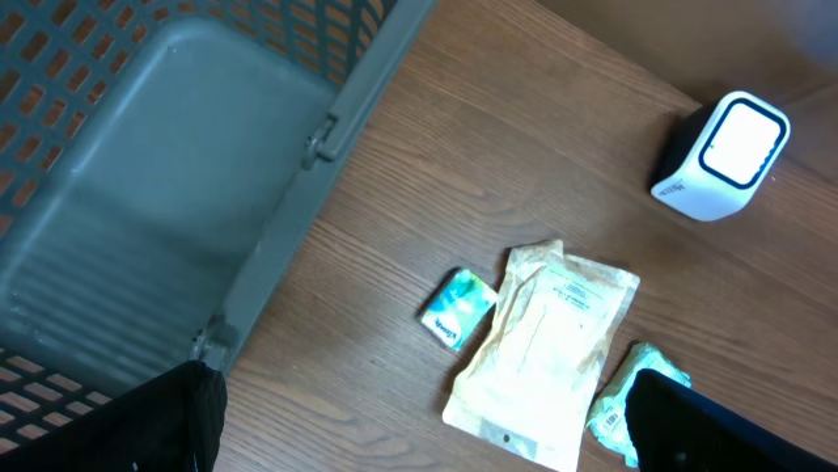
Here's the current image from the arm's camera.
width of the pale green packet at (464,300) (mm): 51
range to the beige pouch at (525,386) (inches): 17.2
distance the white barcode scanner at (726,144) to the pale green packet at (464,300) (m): 0.333
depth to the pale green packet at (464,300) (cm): 44.0
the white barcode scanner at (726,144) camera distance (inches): 18.1
